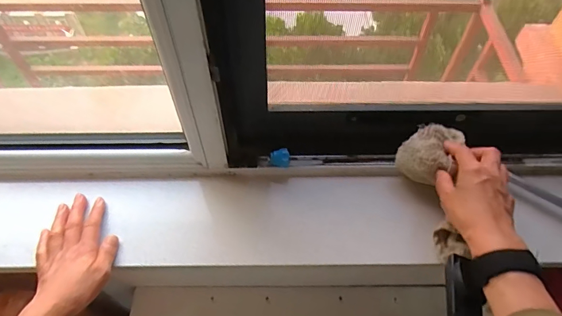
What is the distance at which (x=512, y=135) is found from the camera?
60.8cm

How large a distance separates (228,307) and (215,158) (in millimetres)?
288

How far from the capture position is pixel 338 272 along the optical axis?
27.23 inches

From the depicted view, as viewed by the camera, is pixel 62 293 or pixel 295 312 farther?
pixel 295 312

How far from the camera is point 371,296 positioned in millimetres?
667

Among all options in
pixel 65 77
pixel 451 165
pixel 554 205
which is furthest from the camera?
pixel 65 77

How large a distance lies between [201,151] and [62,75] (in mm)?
1125

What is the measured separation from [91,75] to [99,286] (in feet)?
4.00

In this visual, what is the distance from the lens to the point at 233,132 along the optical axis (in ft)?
1.76

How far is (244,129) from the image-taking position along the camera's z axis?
580 mm

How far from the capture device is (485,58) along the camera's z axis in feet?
4.00

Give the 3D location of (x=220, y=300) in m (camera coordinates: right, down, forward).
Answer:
(-0.104, 0.244, 0.675)

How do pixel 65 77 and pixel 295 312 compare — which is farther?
pixel 65 77

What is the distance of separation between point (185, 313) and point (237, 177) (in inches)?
10.41

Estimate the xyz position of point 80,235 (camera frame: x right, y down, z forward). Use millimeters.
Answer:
(-253, 98, 498)

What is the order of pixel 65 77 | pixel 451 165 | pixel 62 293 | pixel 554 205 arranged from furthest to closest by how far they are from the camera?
pixel 65 77
pixel 554 205
pixel 451 165
pixel 62 293

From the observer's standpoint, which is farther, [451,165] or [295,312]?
[295,312]

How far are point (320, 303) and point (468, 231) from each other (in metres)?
0.34

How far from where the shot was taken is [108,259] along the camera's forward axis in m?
0.47

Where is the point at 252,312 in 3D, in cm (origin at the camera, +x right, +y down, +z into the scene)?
(-4.8, 26.3, 67.1)

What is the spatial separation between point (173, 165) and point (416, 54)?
1.10 m

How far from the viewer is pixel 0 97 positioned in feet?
2.15

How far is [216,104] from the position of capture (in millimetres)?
454
